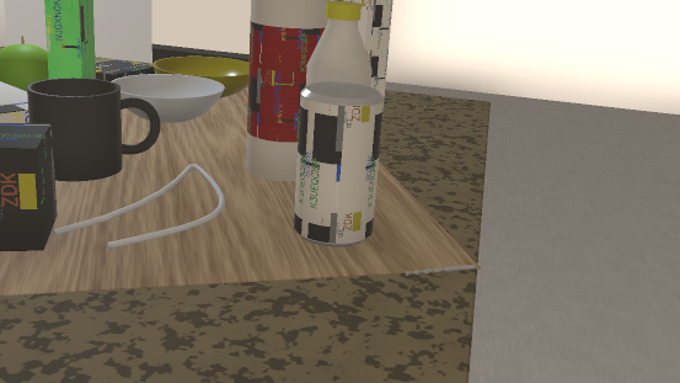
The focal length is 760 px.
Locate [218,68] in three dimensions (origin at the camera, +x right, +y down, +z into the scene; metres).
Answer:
(-0.182, -0.184, 1.142)

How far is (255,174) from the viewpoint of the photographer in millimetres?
763

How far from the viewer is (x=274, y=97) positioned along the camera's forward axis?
72.8 centimetres

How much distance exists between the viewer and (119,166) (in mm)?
748

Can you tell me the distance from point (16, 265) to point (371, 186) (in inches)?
10.51

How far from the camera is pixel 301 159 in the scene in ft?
1.97

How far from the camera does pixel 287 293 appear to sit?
1.753ft

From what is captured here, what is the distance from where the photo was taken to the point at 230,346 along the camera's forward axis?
46.5cm

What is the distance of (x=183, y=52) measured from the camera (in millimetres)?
2189

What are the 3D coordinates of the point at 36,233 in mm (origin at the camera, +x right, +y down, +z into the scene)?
(-222, 30, 566)

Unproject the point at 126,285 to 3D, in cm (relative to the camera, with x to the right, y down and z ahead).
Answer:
(-14.7, 6.4, 53.0)

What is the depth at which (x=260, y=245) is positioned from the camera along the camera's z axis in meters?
0.61

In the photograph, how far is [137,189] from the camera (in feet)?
2.32
